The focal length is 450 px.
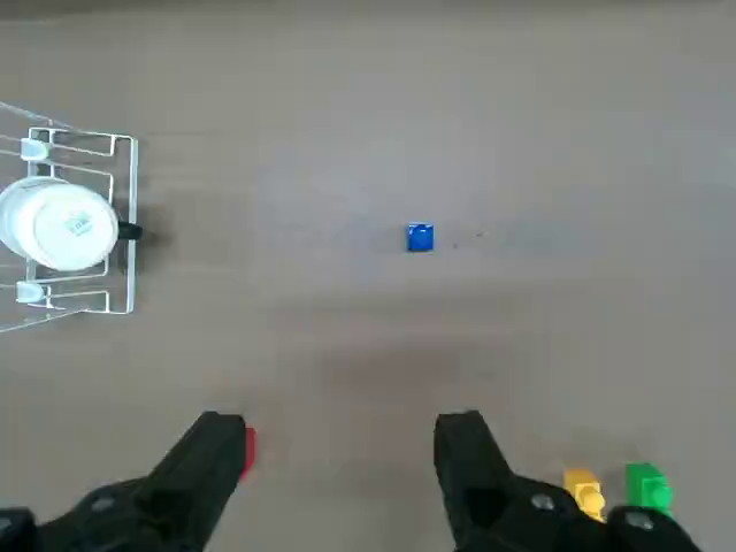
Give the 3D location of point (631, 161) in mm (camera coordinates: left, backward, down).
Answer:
(-333, -565, -153)

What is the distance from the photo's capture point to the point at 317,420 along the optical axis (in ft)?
1.966

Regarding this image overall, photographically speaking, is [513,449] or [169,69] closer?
[169,69]

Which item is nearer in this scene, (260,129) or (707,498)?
(260,129)

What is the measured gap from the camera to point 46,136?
559mm

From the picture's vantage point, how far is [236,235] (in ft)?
1.886

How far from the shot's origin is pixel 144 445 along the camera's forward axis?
1.975ft

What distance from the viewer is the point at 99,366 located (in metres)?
0.592

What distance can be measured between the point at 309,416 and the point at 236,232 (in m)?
0.263

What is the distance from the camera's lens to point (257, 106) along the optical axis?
559mm

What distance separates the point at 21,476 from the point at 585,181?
0.852m

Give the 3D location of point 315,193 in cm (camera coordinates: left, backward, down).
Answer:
(7.1, -56.9, -11.1)

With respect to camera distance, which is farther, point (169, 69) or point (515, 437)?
point (515, 437)

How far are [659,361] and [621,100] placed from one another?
34.6 centimetres

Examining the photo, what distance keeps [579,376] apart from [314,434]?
1.195ft

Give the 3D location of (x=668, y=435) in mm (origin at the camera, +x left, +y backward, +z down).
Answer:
(-406, -603, 211)

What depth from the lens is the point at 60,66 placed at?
0.555m

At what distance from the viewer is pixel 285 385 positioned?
1.950 ft

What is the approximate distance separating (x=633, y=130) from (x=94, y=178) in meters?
0.691

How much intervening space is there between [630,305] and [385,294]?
324mm

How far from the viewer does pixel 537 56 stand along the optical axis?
21.74 inches
